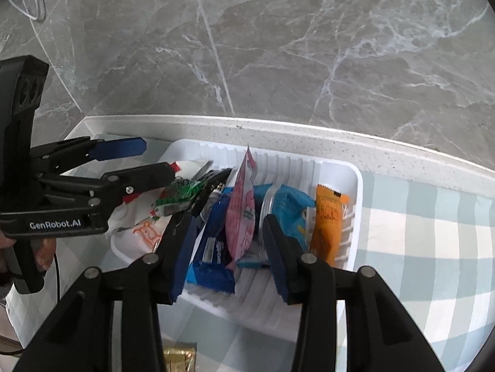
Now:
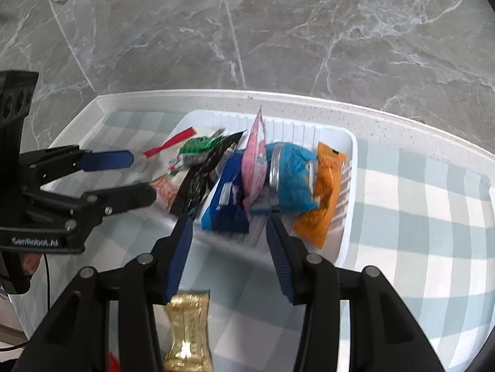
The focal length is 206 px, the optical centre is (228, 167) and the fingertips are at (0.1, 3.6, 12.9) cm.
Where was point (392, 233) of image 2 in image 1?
[394, 282]
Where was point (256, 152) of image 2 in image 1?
[243, 205]
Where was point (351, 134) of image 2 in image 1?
[355, 169]
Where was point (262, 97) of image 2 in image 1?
[253, 126]
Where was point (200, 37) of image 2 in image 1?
[179, 58]
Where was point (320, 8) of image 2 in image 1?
[321, 17]
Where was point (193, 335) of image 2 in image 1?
out of view
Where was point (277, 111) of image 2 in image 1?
[271, 142]
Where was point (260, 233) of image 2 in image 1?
[249, 288]
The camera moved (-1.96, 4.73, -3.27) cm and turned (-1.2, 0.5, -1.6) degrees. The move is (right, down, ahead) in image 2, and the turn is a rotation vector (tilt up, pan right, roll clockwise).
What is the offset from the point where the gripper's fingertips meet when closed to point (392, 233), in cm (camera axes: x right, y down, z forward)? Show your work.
In image 1: (394, 282)
Lens distortion: too large to triangulate
Depth by eye ≈ 17.6 cm
Right of the camera ≈ 19.3 cm
Down from the camera ≈ 7.9 cm
Offset = (right, down, depth) − fingertips = (19.3, 7.9, 17.6) − (0.1, 3.6, 12.9) = (19.2, 4.3, 4.7) cm
Between the fingers? no
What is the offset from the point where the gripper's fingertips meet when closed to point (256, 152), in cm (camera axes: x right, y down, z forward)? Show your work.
In image 1: (243, 205)
Lens distortion: small
Without the rotation = (243, 205) rotated by (1.2, -0.5, 1.6) degrees = (240, 201)
Disparity in y = 201 − 152 = 49 px
Pixels from centre = 201 − 167 = 34 px
Depth = (focal length × move down − pixels from centre × move ahead) ÷ disparity = (206 × 4.73 − 34 × (-3.27)) ÷ 49 = (974.38 − (-111.18)) ÷ 49 = 1085.56 ÷ 49 = 22.2 cm
Right of the camera = (x − centre x) × depth ÷ focal length = (256 − 228) × 22.2 ÷ 206 = 3.0 cm
Down from the camera = (y − centre y) × depth ÷ focal length = (152 − 167) × 22.2 ÷ 206 = -1.6 cm
Offset = (right, down, depth) − fingertips = (3.0, -1.6, 22.2) − (0.1, 3.6, 12.9) = (2.9, -5.2, 9.3) cm
Between the fingers? no
